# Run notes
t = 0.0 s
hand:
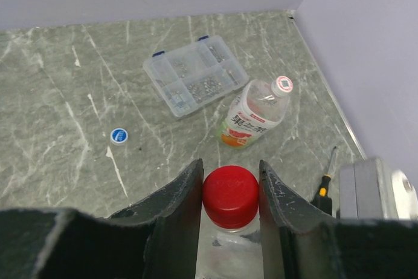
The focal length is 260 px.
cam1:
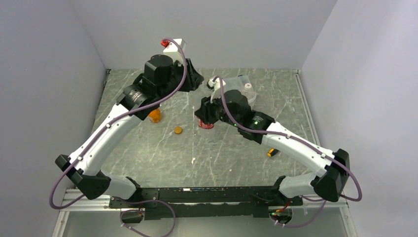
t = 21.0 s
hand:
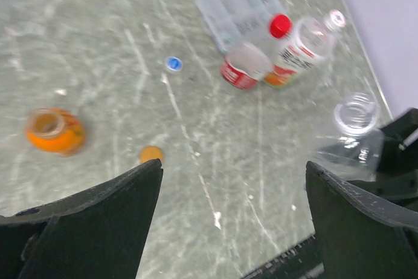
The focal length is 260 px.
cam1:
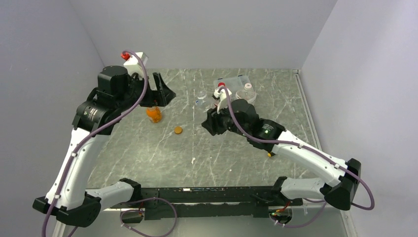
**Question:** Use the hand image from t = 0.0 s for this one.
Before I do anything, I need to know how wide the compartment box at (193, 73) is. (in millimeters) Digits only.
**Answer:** 138

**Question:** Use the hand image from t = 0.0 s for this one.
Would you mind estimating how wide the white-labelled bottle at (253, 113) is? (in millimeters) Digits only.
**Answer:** 84

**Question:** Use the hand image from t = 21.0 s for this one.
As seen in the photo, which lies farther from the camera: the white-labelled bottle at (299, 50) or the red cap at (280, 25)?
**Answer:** white-labelled bottle

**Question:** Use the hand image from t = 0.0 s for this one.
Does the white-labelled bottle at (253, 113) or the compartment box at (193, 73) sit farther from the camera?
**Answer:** compartment box

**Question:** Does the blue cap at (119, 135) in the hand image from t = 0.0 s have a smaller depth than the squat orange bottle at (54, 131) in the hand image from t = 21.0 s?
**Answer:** No

